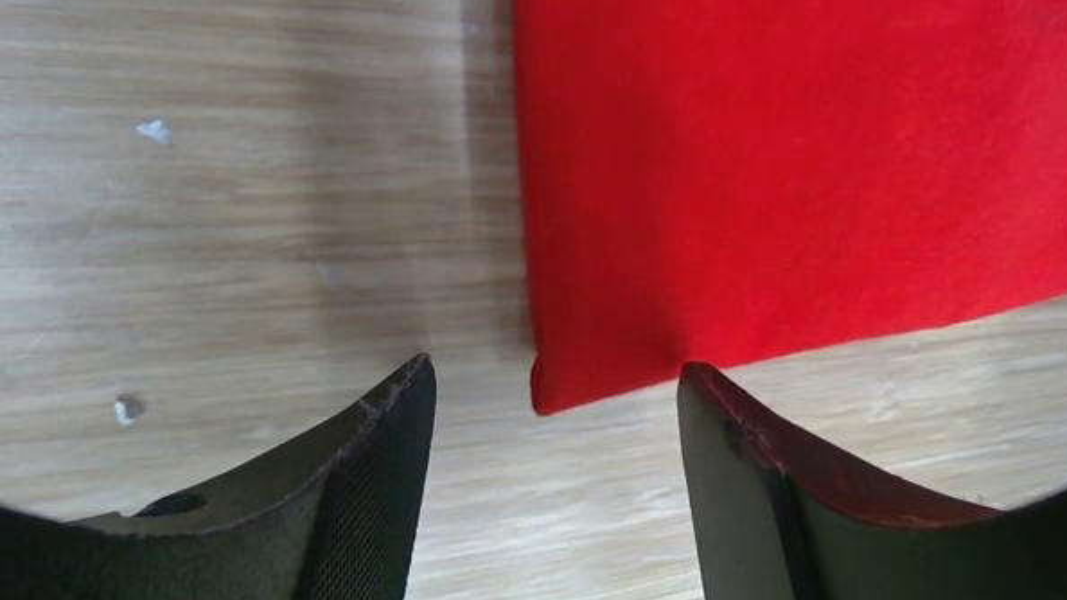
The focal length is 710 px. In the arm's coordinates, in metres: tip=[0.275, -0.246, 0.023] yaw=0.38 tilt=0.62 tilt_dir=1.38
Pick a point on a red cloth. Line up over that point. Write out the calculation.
Red cloth: at (836, 94)
Going straight down, the gripper lands at: (548, 361)
Gap right in the picture ≈ 0.068 m
Gap up in the picture ≈ 0.056 m
Picture right, in the arm's axes = (cos(yaw), sin(yaw)) = (cos(0.38), sin(0.38)) = (0.929, 0.371)
Picture up, in the arm's axes = (-sin(yaw), cos(yaw)) = (-0.371, 0.929)
Move = gap right × picture right + gap up × picture up = 0.068 × (0.929, 0.371) + 0.056 × (-0.371, 0.929) = (0.042, 0.077) m
New position = tip + move = (0.275, -0.246) + (0.042, 0.077) = (0.317, -0.169) m
Length of the move = √(0.042² + 0.077²) = 0.088 m
Lined up already (within 0.02 m)? 0.088 ≥ 0.02, so no
